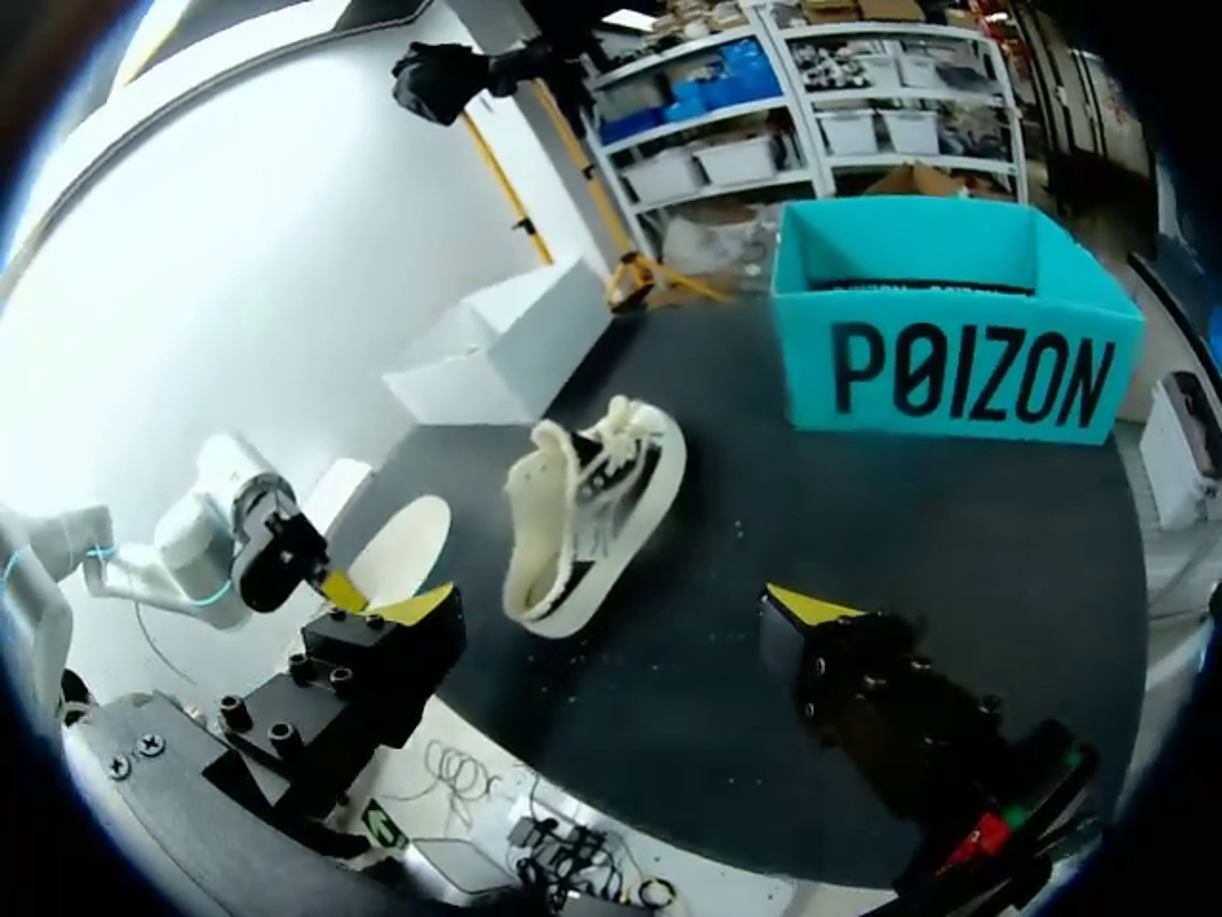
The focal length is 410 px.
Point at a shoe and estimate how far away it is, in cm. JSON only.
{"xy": [585, 501], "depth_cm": 33.1}
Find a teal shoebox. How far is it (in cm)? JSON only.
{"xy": [955, 352], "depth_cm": 23.5}
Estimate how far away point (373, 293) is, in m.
1.381
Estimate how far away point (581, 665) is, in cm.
31.3
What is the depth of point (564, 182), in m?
1.932
